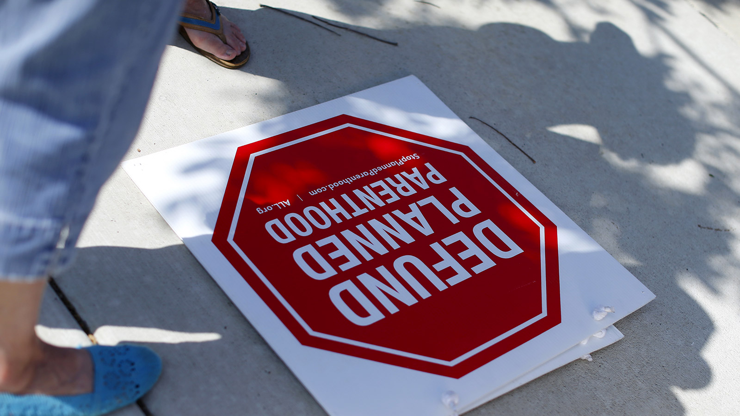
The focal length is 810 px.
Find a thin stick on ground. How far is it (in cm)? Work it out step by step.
Pixel: (354, 31)
Opposite edges: (311, 16), (397, 45)
Size in pixels = √((397 - 311)² + (45 - 16)²) = 91 px
True size ≈ 14.1 cm
Distance = focal length × true size / size in pixels = 810 × 14.1 / 91 = 125.5 cm
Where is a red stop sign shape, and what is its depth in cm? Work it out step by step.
Pixel: (390, 246)
Opposite edges: (227, 189), (558, 305)
Size in pixels = √((558 - 227)² + (305 - 189)²) = 351 px
True size ≈ 41.8 cm
Distance = focal length × true size / size in pixels = 810 × 41.8 / 351 = 96.5 cm
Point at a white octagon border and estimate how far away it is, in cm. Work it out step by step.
Pixel: (368, 345)
Opposite edges: (237, 205), (546, 309)
Size in pixels = √((546 - 237)² + (309 - 205)²) = 326 px
True size ≈ 36.1 cm
Distance = focal length × true size / size in pixels = 810 × 36.1 / 326 = 89.7 cm
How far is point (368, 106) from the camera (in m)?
1.12
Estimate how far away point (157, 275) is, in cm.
90.4
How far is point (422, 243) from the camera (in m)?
0.97
